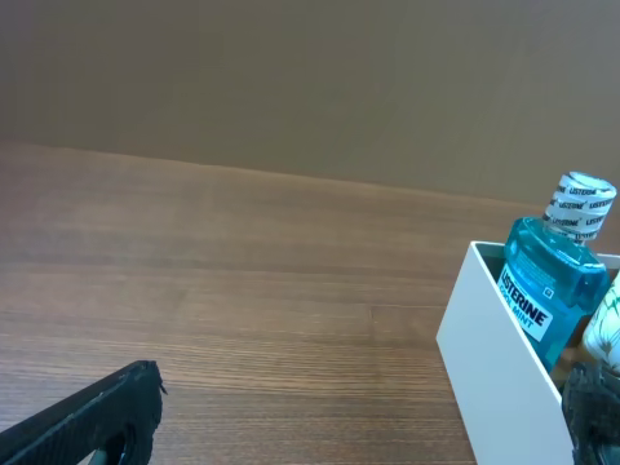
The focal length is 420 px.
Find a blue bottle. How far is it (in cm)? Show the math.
Position in the image: (554, 279)
Opposite edges: (513, 229), (603, 295)
Size in the image = √((603 - 513)² + (295 - 229)²) = 112 px
Actual size ≈ 6.8 cm
Depth = focal length × actual size / size in the image = 420 × 6.8 / 112 = 25.5 cm
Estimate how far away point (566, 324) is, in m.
0.258
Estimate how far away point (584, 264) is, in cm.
24.5
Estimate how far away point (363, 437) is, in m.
0.271
